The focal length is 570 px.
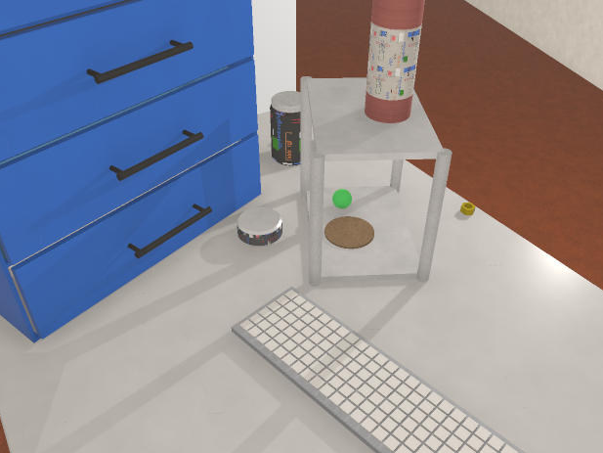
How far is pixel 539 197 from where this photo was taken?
2.744 metres

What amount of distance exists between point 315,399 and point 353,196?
497 millimetres

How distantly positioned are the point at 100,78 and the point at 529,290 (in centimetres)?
75.3

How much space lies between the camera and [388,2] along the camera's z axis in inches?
31.77

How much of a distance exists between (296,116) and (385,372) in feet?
1.997

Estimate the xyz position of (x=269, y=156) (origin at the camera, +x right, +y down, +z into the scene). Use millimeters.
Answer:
(-75, -163, 1329)

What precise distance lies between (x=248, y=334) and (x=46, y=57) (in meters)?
0.470

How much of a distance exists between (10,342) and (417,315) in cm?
63.4

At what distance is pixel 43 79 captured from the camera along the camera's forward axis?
28.44 inches

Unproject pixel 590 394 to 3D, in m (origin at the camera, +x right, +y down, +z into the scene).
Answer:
(0.413, 0.240, 0.807)

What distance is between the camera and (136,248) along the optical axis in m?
0.938

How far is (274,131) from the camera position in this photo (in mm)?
1256

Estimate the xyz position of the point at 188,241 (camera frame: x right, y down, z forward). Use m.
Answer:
(-0.209, 0.027, 1.063)

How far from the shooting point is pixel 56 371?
0.844 m

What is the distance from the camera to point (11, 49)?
677 millimetres

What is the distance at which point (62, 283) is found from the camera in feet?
2.852

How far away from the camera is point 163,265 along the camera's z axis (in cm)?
102.7
